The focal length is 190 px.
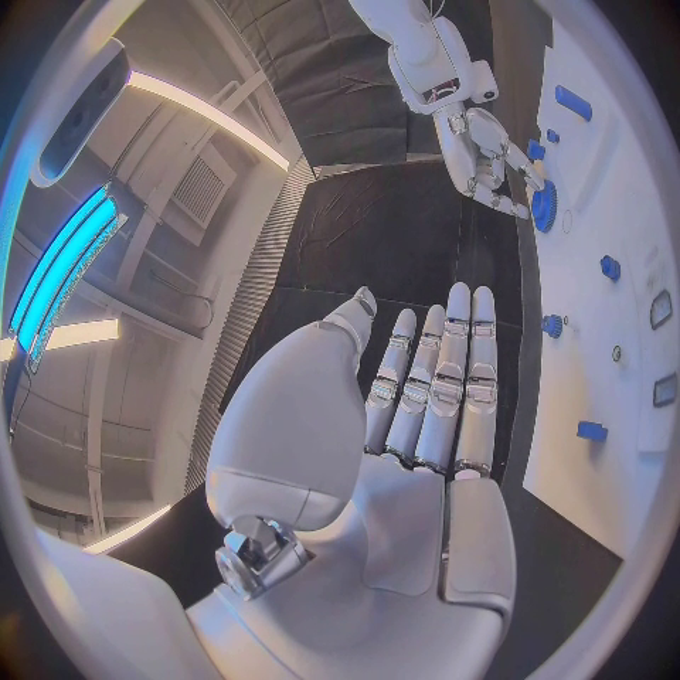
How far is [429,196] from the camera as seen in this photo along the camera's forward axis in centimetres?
82.6

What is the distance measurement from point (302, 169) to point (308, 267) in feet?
3.95

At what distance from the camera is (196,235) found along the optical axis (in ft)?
5.10

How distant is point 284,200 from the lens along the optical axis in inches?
62.42

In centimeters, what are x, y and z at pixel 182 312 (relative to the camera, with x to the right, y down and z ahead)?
(-155.4, -22.6, 146.0)

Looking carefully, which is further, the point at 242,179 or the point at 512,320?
the point at 242,179

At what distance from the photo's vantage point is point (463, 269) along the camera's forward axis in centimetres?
65.8

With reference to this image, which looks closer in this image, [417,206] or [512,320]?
[512,320]

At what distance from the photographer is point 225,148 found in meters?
1.60

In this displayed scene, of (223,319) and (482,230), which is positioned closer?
(482,230)

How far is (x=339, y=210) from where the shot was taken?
1099mm

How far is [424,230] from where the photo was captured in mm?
796

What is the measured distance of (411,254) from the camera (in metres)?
0.80

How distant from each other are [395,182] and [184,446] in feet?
6.94

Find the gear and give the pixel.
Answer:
(541, 208)

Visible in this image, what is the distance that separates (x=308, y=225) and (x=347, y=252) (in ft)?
1.39

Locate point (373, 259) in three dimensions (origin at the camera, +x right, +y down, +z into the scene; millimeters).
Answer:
(143, -316, 890)

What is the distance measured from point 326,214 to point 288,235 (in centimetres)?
37.7
